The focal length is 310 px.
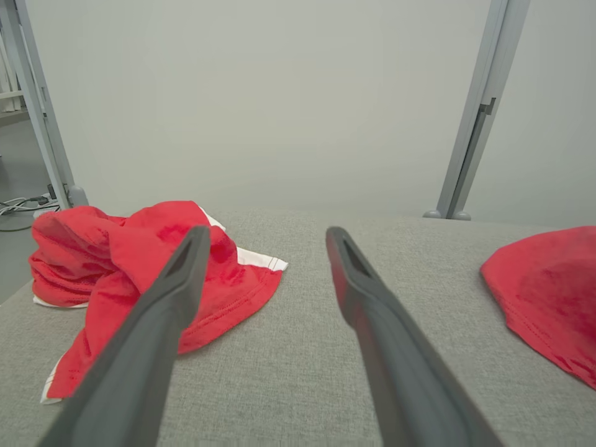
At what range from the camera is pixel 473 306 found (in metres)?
0.286

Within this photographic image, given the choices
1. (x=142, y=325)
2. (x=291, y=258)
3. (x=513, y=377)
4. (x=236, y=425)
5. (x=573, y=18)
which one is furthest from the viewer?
(x=573, y=18)

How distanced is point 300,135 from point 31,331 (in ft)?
1.894

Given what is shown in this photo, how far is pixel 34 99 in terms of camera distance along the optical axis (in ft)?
2.425

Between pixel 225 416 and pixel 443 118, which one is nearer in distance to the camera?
pixel 225 416

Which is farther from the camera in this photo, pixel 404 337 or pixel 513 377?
pixel 513 377

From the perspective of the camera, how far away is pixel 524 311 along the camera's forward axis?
0.868ft

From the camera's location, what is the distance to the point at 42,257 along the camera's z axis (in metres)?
0.279

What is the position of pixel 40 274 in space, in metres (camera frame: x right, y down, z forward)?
(-0.255, 0.051, 0.275)

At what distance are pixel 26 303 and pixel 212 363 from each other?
0.219 m

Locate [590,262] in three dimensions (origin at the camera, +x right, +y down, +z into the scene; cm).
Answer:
(23.6, 3.1, 25.1)

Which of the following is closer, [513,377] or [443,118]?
[513,377]

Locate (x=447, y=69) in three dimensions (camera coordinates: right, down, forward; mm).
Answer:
(290, -299, 594)

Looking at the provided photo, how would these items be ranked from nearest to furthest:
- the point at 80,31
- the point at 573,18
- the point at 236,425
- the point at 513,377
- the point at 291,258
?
the point at 236,425 → the point at 513,377 → the point at 291,258 → the point at 573,18 → the point at 80,31

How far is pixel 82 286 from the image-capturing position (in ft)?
0.872

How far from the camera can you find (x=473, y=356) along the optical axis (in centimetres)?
24.0

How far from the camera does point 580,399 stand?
213mm

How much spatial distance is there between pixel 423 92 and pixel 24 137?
8.847ft

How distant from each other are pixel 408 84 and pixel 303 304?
531mm

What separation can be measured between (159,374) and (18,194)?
172.6 centimetres

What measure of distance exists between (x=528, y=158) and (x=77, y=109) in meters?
1.052

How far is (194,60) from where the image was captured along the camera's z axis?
0.622 metres

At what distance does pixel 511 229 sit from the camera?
0.434 meters
